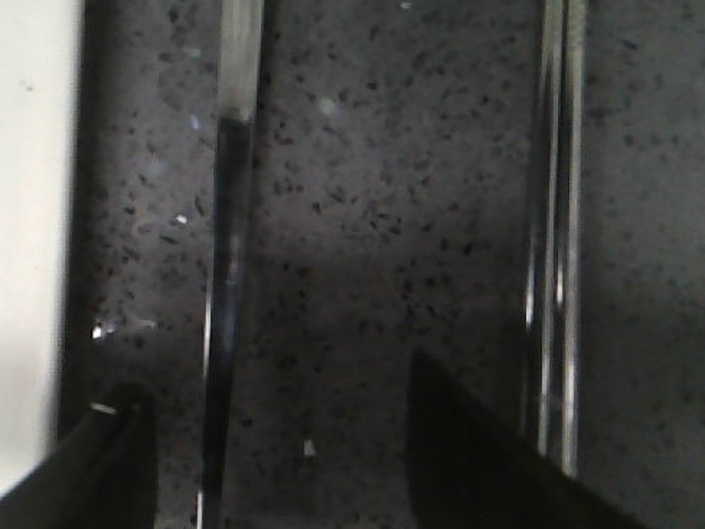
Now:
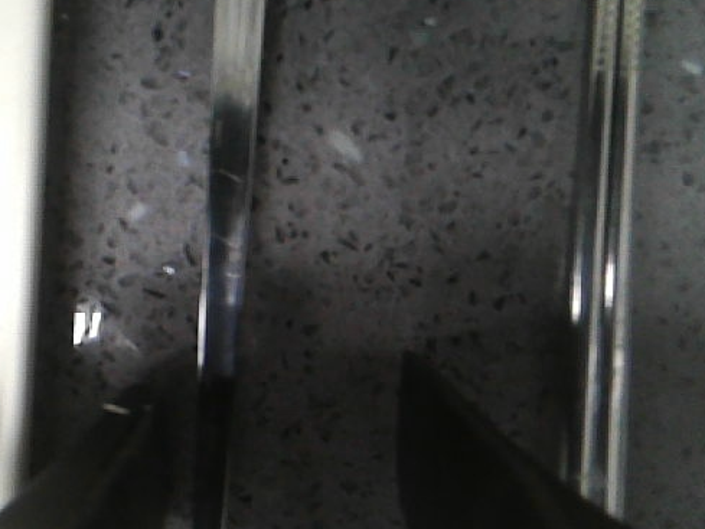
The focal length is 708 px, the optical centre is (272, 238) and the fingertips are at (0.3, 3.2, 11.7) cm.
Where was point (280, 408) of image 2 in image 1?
[278, 340]
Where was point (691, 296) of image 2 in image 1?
[635, 242]
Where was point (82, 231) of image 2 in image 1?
[108, 185]
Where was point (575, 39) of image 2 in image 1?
[529, 20]
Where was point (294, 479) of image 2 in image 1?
[290, 405]
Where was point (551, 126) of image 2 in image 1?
[509, 94]
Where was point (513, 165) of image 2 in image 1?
[478, 128]
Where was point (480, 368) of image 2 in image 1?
[451, 306]
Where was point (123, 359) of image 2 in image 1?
[141, 297]
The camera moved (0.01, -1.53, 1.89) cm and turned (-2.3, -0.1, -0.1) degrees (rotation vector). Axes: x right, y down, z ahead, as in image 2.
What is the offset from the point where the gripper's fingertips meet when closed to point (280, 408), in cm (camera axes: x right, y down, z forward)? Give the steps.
In image 1: (278, 340)
Lens distortion: small
With the camera's turn undone = (278, 340) rotated by (2.3, 0.1, 0.1) degrees = (279, 311)
Shift in y = 311 − 408 = -97 px
Pixels from centre = 311 − 238 = 73 px
Depth = (focal length × move down − pixels from centre × move ahead) ÷ shift = (708 × (-1.53) − 73 × 1.89) ÷ (-97) = (-1083.24 − 137.97) ÷ (-97) = -1221.21 ÷ (-97) = 12.6 cm
Right of the camera = (x − centre x) × depth ÷ focal length = (280 − 272) × 12.6 ÷ 708 = 0.1 cm
Down from the camera = (y − centre y) × depth ÷ focal length = (408 − 238) × 12.6 ÷ 708 = 3.0 cm
From the fingertips = (right, down, depth) − fingertips = (0.1, 3.0, 12.6) − (0.3, 3.2, 11.7) = (-0.2, -0.2, 0.9) cm
Would the fingertips close on that exact spot? maybe
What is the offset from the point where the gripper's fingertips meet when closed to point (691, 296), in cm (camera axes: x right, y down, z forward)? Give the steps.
In image 1: (635, 242)
Lens distortion: small
With the camera's turn undone = (635, 242) rotated by (2.3, 0.1, 0.1) degrees = (637, 214)
Shift in y = 214 − 296 = -82 px
Pixels from centre = 214 − 238 = -24 px
Depth = (focal length × move down − pixels from centre × move ahead) ÷ shift = (708 × (-1.53) − (-24) × 1.89) ÷ (-82) = (-1083.24 − (-45.36)) ÷ (-82) = -1037.88 ÷ (-82) = 12.7 cm
Right of the camera = (x − centre x) × depth ÷ focal length = (691 − 272) × 12.7 ÷ 708 = 7.5 cm
Down from the camera = (y − centre y) × depth ÷ focal length = (296 − 238) × 12.7 ÷ 708 = 1.0 cm
From the fingertips = (right, down, depth) − fingertips = (7.5, 1.0, 12.7) − (0.3, 3.2, 11.7) = (7.2, -2.2, 1.0) cm
Would the fingertips close on that exact spot? no
